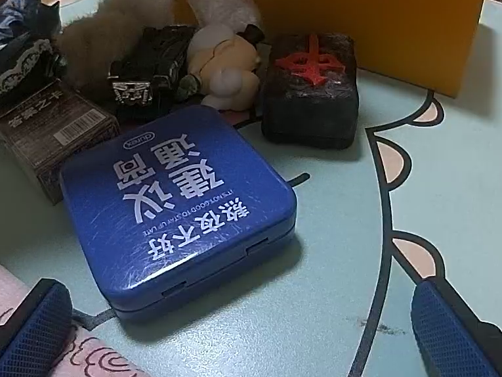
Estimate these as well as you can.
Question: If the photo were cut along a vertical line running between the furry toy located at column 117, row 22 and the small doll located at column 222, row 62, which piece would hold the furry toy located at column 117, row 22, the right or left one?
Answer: left

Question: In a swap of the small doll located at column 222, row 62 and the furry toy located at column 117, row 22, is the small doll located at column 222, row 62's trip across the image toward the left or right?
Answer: left

